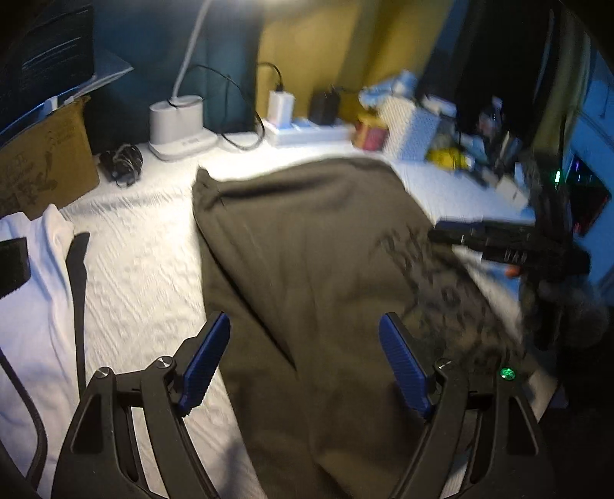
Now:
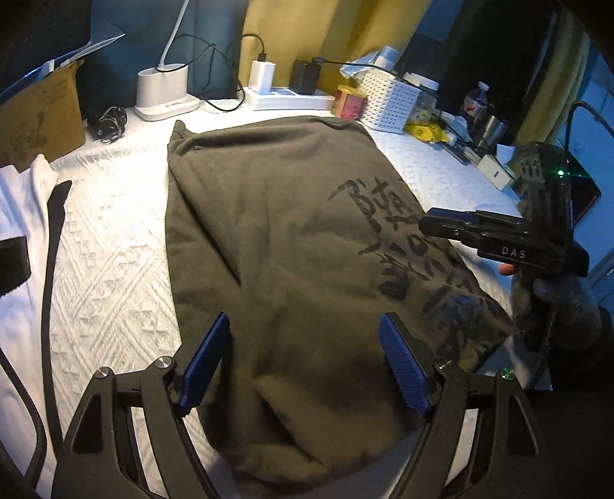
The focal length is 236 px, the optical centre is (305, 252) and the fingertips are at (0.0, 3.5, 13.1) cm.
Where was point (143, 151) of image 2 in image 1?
[165, 200]
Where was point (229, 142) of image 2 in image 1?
[257, 193]
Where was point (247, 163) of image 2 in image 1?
[280, 220]
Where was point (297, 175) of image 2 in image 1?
[332, 232]
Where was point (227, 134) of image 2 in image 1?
[255, 185]
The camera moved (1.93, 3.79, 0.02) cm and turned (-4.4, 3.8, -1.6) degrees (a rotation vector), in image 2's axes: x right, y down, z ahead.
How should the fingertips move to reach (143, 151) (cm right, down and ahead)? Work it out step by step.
Same point in image 1: (165, 200)
Lens distortion: too large to triangulate
Depth: about 21.0 cm
Right of the camera: about -19.0 cm
Down from the camera: about -12.0 cm
Offset = (right, down, depth) - fingertips = (-19.0, -12.0, 21.0) - (0.0, 3.5, 13.1) = (-19.0, -15.5, 7.9) cm
Would the fingertips close on that exact spot? no
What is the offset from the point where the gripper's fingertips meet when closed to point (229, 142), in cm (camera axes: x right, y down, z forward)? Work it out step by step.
Same point in image 1: (257, 193)
Lens distortion: too large to triangulate
Depth: about 22.1 cm
Right of the camera: about -8.1 cm
Down from the camera: about -11.7 cm
Offset = (right, down, depth) - fingertips = (-8.1, -11.7, 22.1) - (0.0, 3.5, 13.1) = (-8.1, -15.2, 9.0) cm
Would the fingertips close on that exact spot? no
